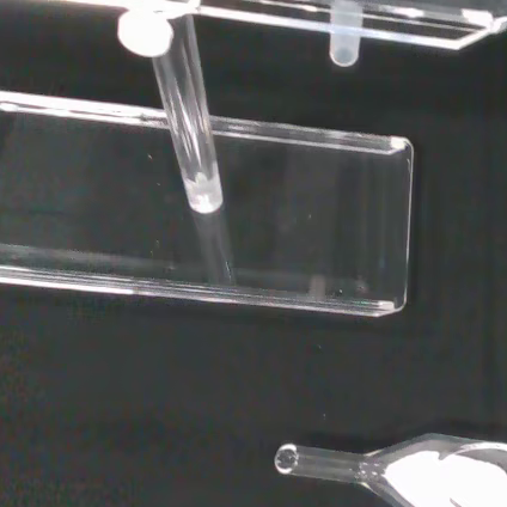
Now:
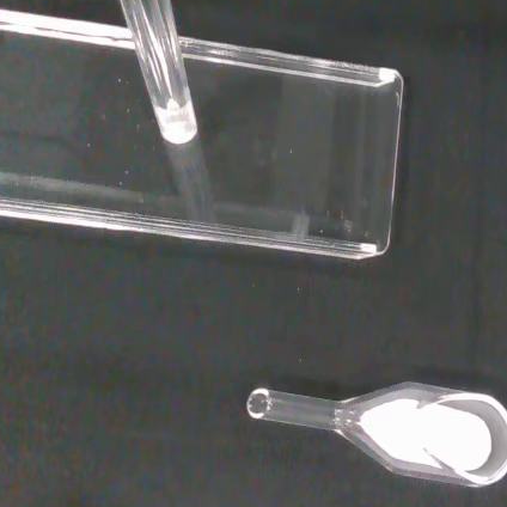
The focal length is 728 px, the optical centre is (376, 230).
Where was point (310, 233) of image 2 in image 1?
[327, 293]
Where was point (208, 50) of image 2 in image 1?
[230, 126]
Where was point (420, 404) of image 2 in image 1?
[442, 455]
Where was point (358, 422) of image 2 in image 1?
[383, 475]
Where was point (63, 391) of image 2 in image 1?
[99, 452]
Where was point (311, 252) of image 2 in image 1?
[331, 311]
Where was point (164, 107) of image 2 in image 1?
[193, 180]
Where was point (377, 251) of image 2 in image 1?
[394, 308]
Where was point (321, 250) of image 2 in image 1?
[340, 309]
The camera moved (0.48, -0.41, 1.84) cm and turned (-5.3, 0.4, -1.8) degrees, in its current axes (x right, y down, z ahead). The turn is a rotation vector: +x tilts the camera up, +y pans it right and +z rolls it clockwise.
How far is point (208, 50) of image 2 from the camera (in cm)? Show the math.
Match in image 1: (230, 126)
Lens distortion: small
Corrected for the turn = (230, 126) rotated by (5.3, -0.4, 1.8) degrees = (226, 51)
Parallax in x = 226 − 208 = 18 px
Pixels from centre = 226 − 376 = -150 px
Depth = (focal length × move right − pixels from centre × move ahead) ÷ parallax = (728 × 0.48 − (-150) × 1.84) ÷ 18 = (349.44 − (-276)) ÷ 18 = 625.44 ÷ 18 = 34.7 cm
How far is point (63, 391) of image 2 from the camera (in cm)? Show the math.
Match in image 1: (99, 452)
Lens distortion: small
Corrected for the turn = (99, 452) rotated by (5.3, -0.4, 1.8) degrees = (94, 372)
Parallax in x = 94 − 63 = 31 px
Pixels from centre = 94 − 376 = -282 px
Depth = (focal length × move right − pixels from centre × move ahead) ÷ parallax = (728 × 0.48 − (-282) × 1.84) ÷ 31 = (349.44 − (-518.88)) ÷ 31 = 868.32 ÷ 31 = 28.0 cm
